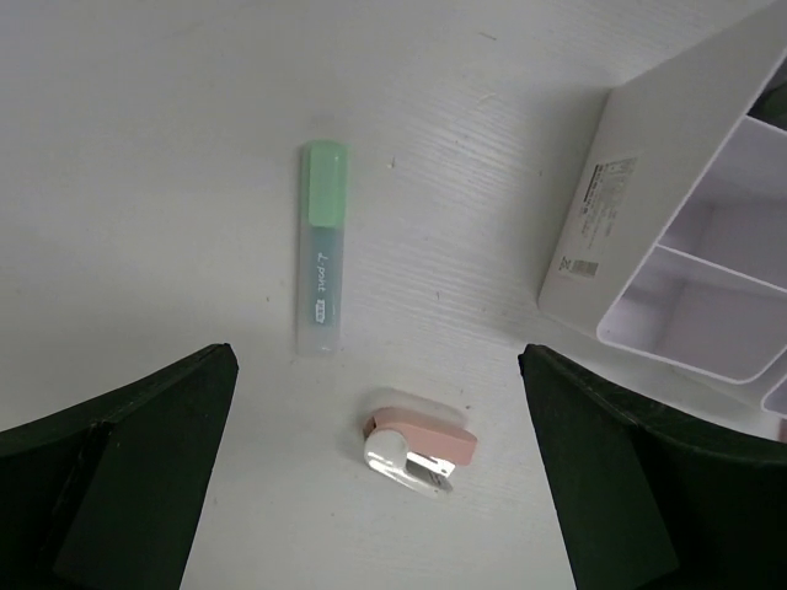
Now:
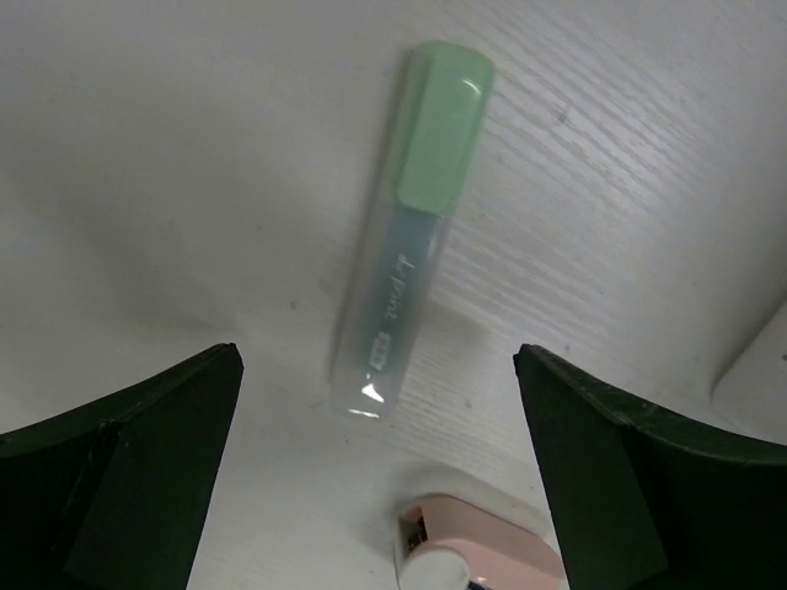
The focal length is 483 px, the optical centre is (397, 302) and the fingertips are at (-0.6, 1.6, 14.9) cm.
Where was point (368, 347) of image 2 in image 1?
[313, 311]
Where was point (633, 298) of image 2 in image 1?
[469, 256]
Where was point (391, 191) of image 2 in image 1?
[306, 220]
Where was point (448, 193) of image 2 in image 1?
[335, 215]
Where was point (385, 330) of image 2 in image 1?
[320, 298]
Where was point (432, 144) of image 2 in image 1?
[320, 191]
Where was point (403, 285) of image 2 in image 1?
[324, 270]
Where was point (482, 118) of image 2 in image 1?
[347, 173]
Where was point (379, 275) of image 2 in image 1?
[310, 267]
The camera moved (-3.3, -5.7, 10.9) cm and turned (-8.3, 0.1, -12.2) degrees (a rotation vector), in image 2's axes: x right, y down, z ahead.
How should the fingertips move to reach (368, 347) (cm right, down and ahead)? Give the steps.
Same point in image 1: (313, 311)
Lens distortion: small
Corrected for the turn = (313, 311) rotated by (8.3, -0.1, 12.2) degrees = (319, 223)
Parallax in y = 223 - 347 = -124 px
Pixels from centre = 223 - 302 = -79 px
Depth = (focal length · move down - pixels from centre · move ahead) / parallax = (483 · (-5.7) - (-79) · 10.9) / (-124) = (-2753.1 - (-861.1)) / (-124) = -1892 / (-124) = 15.3 cm
Right of the camera = (x - centre x) · depth / focal length = (368 - 397) · 15.3 / 483 = -0.9 cm
Down from the camera = (y - centre y) · depth / focal length = (347 - 302) · 15.3 / 483 = 1.4 cm
From the fingertips = (right, down, depth) - fingertips = (-0.9, 1.4, 15.3) - (-0.6, 1.6, 14.9) = (-0.3, -0.2, 0.4) cm
Between the fingers? yes
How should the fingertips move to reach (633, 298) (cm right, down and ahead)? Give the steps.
Same point in image 1: (469, 256)
Lens distortion: small
Corrected for the turn = (469, 256) rotated by (8.3, -0.1, 12.2) degrees = (486, 201)
Parallax in x = 486 - 633 = -147 px
Pixels from centre = 486 - 397 = 89 px
Depth = (focal length · move right - pixels from centre · move ahead) / parallax = (483 · (-3.3) - 89 · 10.9) / (-147) = (-1593.9 - 970.1) / (-147) = -2564 / (-147) = 17.4 cm
Right of the camera = (x - centre x) · depth / focal length = (633 - 397) · 17.4 / 483 = 8.5 cm
Down from the camera = (y - centre y) · depth / focal length = (298 - 302) · 17.4 / 483 = -0.1 cm
From the fingertips = (right, down, depth) - fingertips = (8.5, -0.1, 17.4) - (-0.6, 1.6, 14.9) = (9.1, -1.7, 2.5) cm
Between the fingers? no
